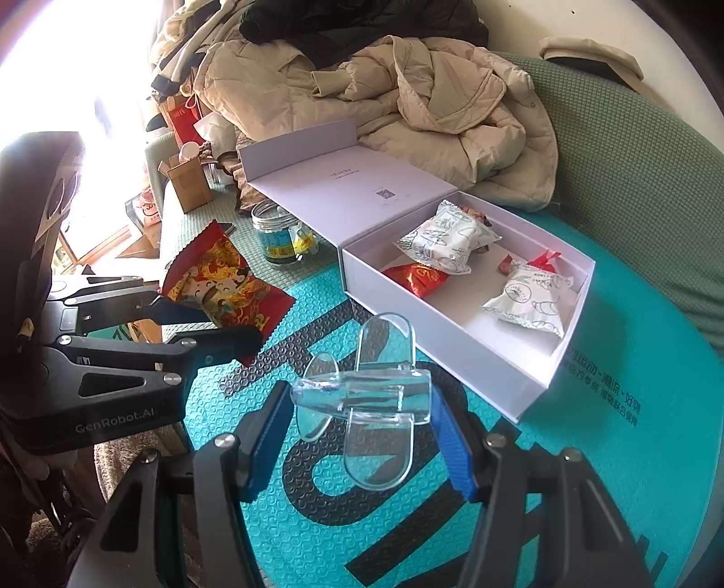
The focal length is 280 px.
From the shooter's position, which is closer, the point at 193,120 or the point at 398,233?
the point at 398,233

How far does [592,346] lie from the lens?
0.233 meters

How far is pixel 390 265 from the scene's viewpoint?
0.334 m

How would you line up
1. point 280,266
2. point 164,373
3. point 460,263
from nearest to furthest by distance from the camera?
point 164,373 → point 460,263 → point 280,266

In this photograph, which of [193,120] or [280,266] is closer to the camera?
[280,266]

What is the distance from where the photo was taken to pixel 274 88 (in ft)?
1.235

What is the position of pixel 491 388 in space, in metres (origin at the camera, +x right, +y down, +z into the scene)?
(0.109, 0.061, 0.204)

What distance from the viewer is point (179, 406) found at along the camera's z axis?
80mm

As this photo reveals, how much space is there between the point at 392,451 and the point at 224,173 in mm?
729

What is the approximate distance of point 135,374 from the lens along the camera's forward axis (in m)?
0.074

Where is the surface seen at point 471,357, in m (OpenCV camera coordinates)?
(0.089, 0.034, 0.204)

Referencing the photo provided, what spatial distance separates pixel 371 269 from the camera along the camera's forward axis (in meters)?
0.249

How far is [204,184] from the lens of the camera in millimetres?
541

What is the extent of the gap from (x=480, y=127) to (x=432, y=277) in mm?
347

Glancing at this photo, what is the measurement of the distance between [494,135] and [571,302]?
0.305 meters

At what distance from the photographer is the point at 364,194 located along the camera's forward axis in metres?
0.330

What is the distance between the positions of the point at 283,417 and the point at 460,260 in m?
0.226
